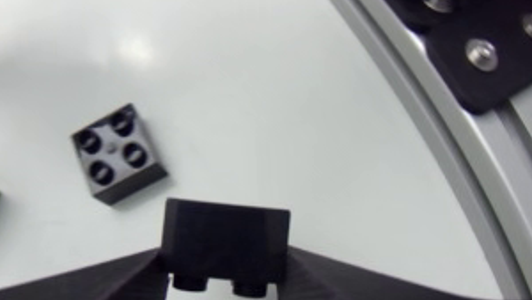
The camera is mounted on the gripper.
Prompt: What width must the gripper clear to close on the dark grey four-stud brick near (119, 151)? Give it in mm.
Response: 32 mm

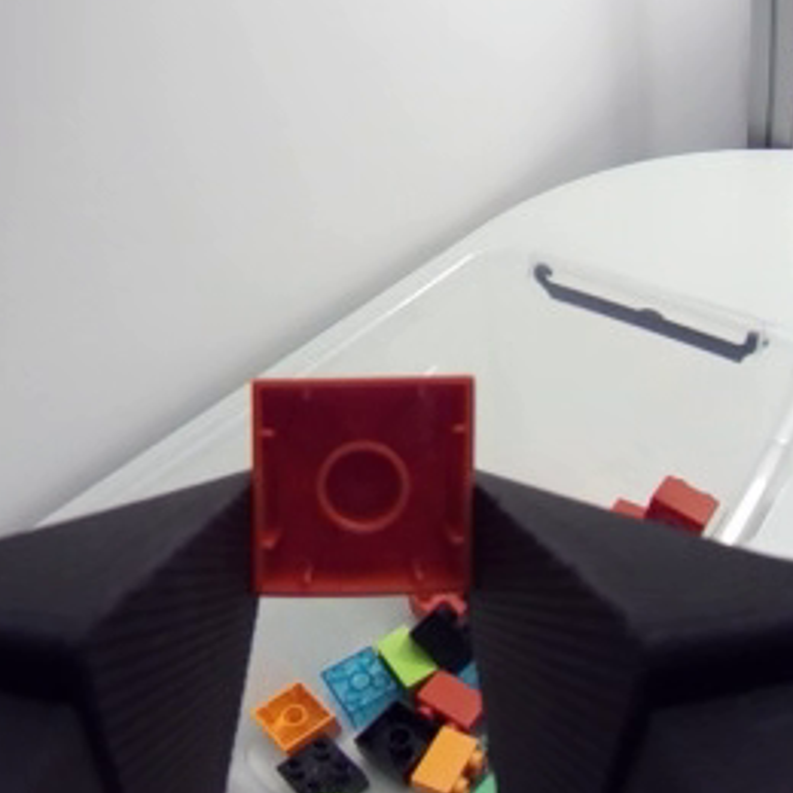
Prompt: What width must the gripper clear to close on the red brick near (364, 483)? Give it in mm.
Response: 31 mm

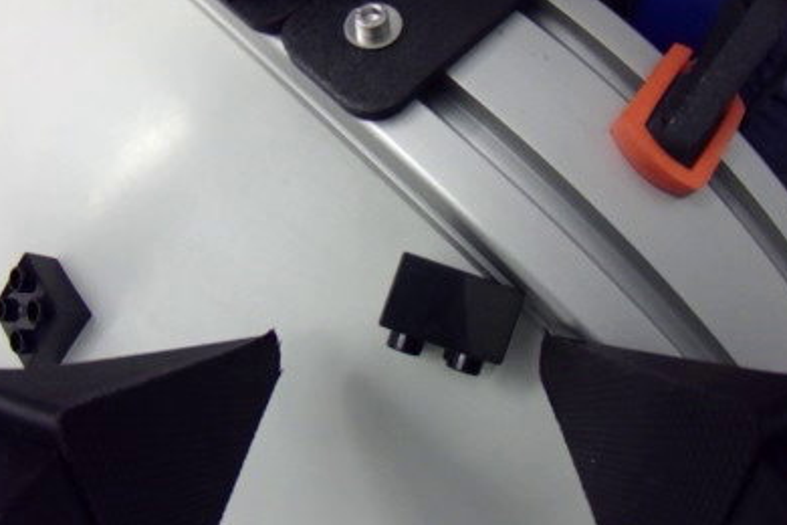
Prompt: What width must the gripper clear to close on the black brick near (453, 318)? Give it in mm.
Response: 19 mm

